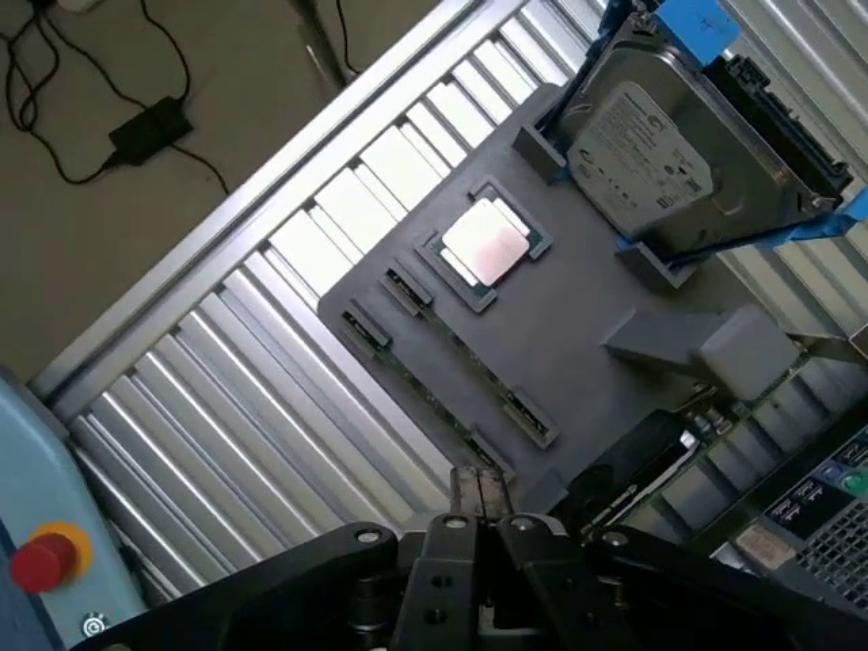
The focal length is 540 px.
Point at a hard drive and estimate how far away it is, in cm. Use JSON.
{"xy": [665, 134], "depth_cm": 21.8}
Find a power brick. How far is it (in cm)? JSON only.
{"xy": [149, 129], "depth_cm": 116.4}
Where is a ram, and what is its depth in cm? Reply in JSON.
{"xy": [422, 392], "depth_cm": 33.6}
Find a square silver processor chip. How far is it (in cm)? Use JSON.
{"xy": [487, 242], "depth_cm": 31.9}
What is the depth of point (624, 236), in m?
0.33
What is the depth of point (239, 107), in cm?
116.9
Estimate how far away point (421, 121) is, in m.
0.34
